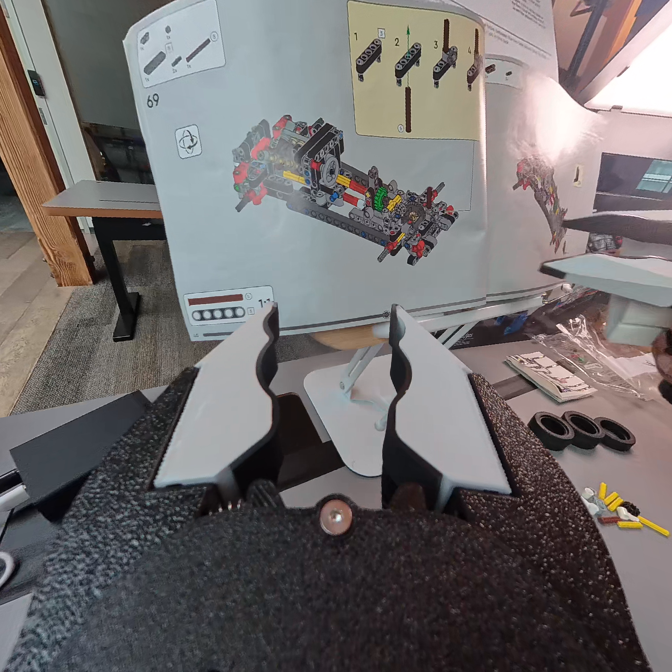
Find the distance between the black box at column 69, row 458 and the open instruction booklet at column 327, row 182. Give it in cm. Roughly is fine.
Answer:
30
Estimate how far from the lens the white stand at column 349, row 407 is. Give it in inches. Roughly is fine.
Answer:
14
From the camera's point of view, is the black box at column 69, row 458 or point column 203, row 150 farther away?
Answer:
black box at column 69, row 458
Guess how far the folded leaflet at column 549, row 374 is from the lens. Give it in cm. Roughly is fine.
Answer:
45
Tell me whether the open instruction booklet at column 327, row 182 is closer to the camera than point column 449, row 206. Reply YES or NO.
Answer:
YES
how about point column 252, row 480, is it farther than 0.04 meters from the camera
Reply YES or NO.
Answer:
YES
